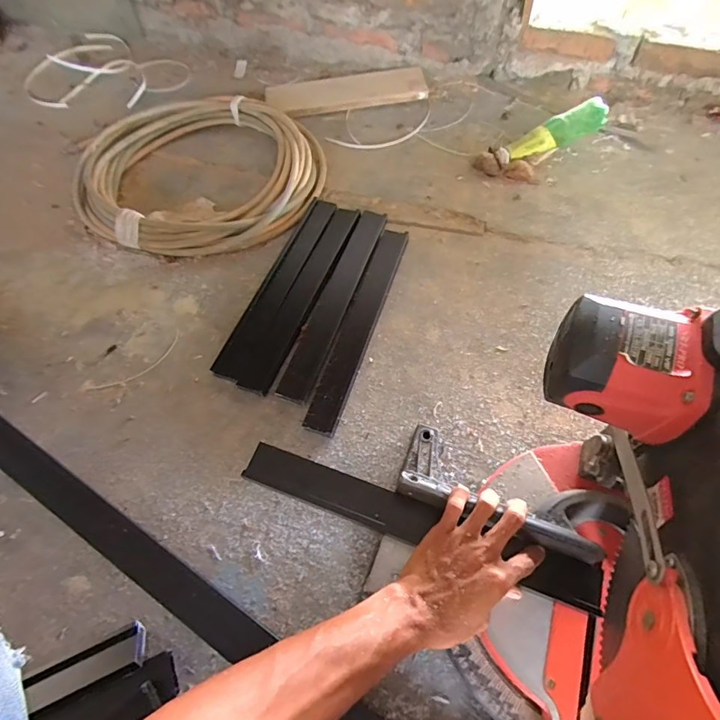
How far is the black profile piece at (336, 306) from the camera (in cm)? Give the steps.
Edges: (376, 213), (290, 398)
True size: about 33.3 cm
Size in the image = sqrt((376 - 290)^2 + (398 - 213)^2) = 204 px
Focal length: about 440 px
Depth = focal length * true size / size in the image = 440 * 33.3 / 204 = 71.8 cm
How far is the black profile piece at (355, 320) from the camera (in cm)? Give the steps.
Edges: (396, 231), (316, 432)
True size: about 34.4 cm
Size in the image = sqrt((396 - 316)^2 + (432 - 231)^2) = 216 px
Depth = focal length * true size / size in the image = 440 * 34.4 / 216 = 70.1 cm
